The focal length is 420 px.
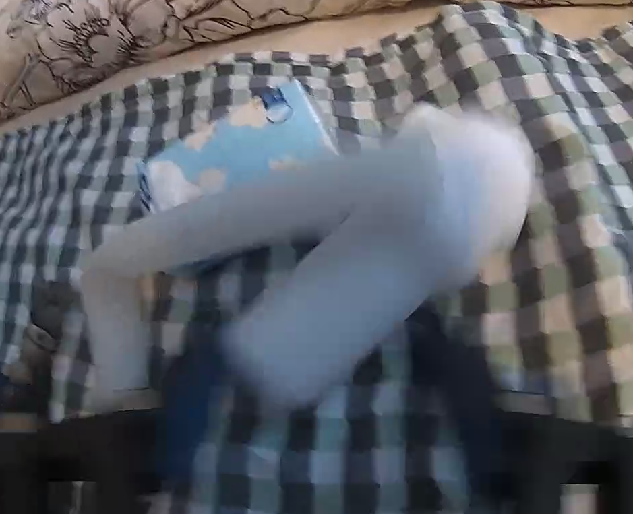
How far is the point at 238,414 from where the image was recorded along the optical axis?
119 millimetres

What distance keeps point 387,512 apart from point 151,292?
0.113m

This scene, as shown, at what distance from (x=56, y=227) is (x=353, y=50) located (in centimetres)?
17.0

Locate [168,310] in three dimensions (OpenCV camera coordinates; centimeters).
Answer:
(-5.4, 2.0, 14.5)

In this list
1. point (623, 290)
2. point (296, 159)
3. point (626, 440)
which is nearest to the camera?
point (626, 440)

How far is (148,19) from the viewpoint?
0.648 feet

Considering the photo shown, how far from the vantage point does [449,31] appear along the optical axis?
0.146 metres

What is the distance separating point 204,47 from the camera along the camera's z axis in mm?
219

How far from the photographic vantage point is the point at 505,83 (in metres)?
0.127

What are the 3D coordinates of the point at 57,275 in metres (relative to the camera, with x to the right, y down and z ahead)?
(-0.116, 0.011, 0.162)

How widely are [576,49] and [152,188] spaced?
205 mm

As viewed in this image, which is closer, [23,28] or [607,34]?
[607,34]

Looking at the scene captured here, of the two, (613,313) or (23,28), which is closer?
(613,313)

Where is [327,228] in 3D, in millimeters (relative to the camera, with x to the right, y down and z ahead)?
(3, -7, 106)

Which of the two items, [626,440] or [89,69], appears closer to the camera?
[626,440]

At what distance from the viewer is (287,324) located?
100mm

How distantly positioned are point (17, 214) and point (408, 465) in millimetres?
226

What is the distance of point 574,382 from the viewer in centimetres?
9.9

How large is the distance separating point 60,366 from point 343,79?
17.7cm

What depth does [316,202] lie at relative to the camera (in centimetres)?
10.5

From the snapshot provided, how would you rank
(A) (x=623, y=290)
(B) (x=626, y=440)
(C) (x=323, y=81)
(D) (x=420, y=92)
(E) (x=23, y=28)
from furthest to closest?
(E) (x=23, y=28)
(C) (x=323, y=81)
(D) (x=420, y=92)
(A) (x=623, y=290)
(B) (x=626, y=440)

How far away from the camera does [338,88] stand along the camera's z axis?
0.577 feet

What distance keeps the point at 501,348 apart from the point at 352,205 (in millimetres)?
61
